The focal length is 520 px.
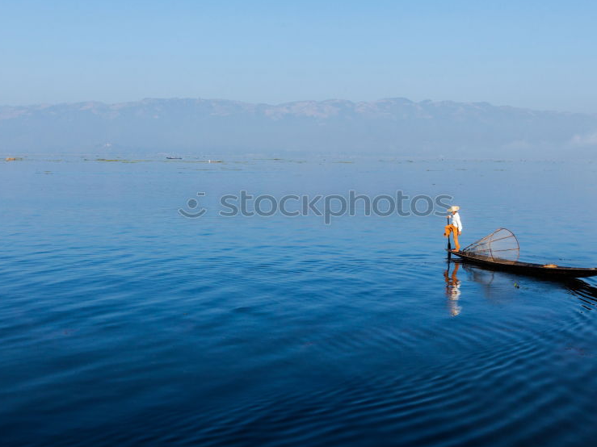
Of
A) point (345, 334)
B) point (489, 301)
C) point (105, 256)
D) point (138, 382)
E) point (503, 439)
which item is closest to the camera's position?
point (503, 439)

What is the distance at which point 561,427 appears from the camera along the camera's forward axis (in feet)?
42.6

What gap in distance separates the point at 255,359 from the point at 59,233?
31770 millimetres

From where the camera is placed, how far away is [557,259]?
35.7 meters

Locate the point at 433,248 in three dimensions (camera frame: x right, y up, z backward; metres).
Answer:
(10.33, -1.95, -39.69)

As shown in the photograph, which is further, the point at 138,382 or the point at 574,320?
the point at 574,320

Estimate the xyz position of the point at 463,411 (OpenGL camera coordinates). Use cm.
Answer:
(436, -498, -1382)

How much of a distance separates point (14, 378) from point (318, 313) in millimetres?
11566

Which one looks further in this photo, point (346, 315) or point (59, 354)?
point (346, 315)

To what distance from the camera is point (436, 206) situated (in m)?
70.5

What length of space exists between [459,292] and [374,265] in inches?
288

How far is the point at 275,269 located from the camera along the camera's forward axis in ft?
103

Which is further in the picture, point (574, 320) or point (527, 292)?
point (527, 292)

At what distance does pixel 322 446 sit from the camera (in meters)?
12.2

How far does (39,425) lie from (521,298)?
70.1 feet

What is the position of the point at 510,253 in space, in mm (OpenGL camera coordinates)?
(13347, -1909, -32424)

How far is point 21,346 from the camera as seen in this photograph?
18215 millimetres

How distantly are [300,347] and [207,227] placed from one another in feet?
104

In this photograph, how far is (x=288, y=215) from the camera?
58.4 m

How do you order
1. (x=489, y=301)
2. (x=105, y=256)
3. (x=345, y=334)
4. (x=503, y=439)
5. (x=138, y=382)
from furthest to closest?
(x=105, y=256), (x=489, y=301), (x=345, y=334), (x=138, y=382), (x=503, y=439)

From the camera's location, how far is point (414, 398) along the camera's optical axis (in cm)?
1456

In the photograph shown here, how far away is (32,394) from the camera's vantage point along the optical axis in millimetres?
14702

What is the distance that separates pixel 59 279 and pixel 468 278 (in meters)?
22.5
